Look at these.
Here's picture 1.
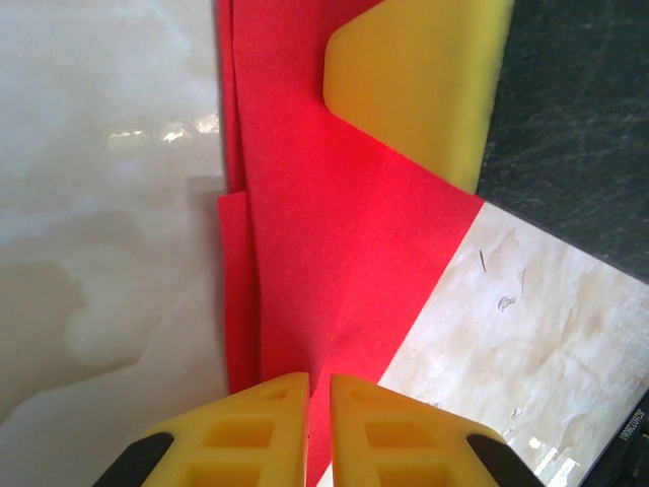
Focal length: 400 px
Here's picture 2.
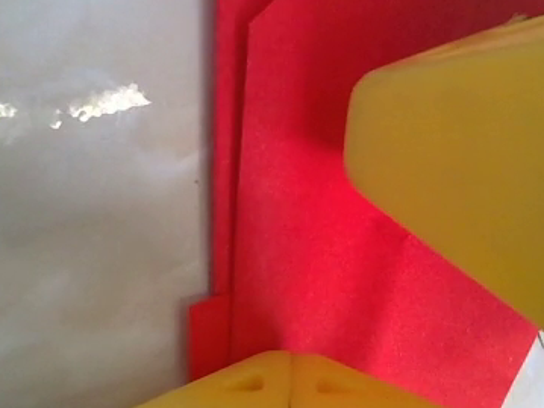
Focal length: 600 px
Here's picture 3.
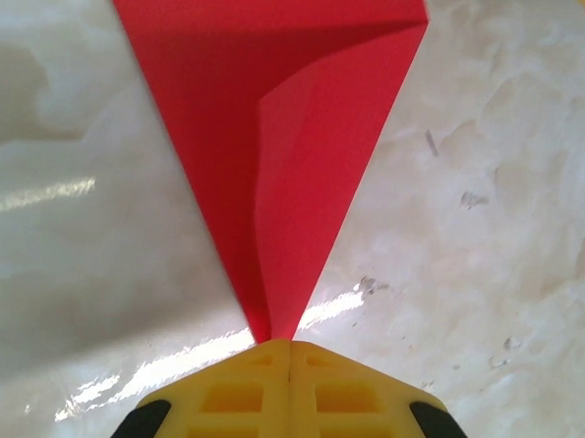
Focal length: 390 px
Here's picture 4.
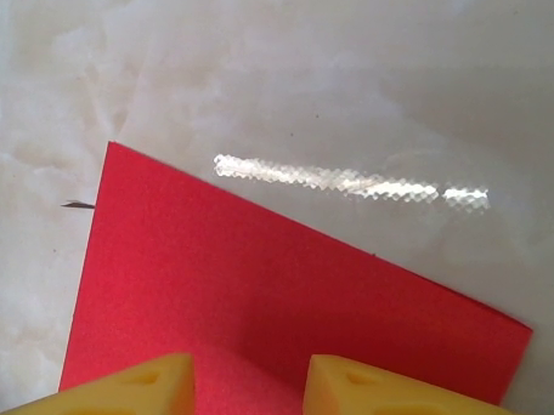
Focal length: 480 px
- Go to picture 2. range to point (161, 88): 8 centimetres
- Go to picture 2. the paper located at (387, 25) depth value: 10 centimetres
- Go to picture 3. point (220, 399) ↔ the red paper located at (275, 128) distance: 8 centimetres
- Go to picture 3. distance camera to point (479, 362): 17 centimetres
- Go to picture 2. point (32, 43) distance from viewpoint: 7 centimetres
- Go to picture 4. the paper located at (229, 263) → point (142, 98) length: 4 centimetres
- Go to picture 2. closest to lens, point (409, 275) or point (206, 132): Point (206, 132)
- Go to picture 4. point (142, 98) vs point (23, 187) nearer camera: Point (142, 98)
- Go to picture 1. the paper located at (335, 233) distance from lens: 9 centimetres
